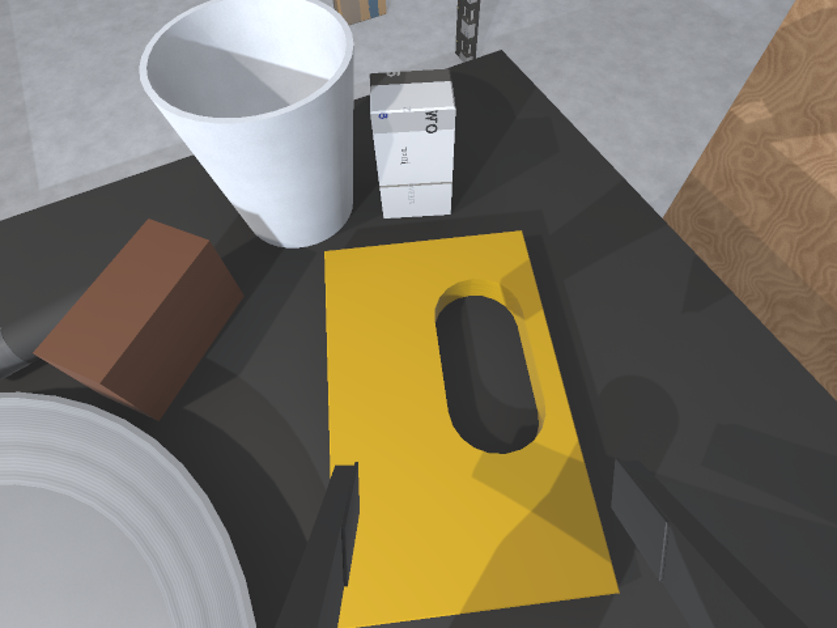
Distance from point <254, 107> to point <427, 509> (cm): 22.1
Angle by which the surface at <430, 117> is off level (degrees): 89
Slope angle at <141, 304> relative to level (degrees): 0
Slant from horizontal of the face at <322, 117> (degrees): 82
